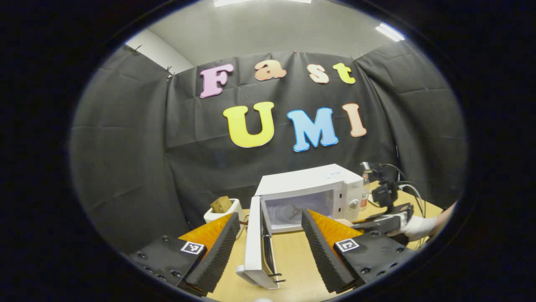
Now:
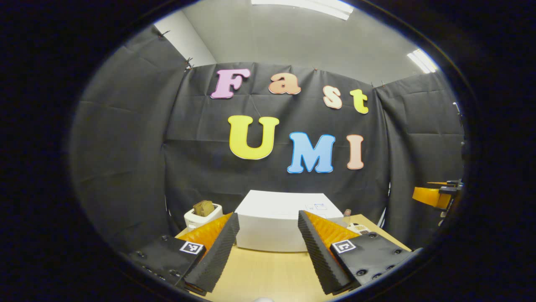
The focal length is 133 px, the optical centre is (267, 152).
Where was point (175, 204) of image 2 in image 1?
[191, 210]
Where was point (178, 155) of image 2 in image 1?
[182, 159]
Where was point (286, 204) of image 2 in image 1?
[302, 181]
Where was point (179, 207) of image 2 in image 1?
[196, 211]
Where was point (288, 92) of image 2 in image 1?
[275, 76]
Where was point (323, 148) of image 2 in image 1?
[323, 121]
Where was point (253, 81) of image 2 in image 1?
[238, 73]
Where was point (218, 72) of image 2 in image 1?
[202, 73]
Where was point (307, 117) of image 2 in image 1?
[299, 95]
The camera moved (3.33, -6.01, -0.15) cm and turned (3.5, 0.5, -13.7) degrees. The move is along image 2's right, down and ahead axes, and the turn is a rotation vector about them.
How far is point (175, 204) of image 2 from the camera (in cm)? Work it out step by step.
Same point in image 1: (191, 210)
Lens distortion: too large to triangulate
Depth ~ 77.7 cm
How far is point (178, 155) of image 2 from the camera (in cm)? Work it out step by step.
Same point in image 1: (182, 159)
Lens distortion: too large to triangulate
Depth ~ 78.1 cm
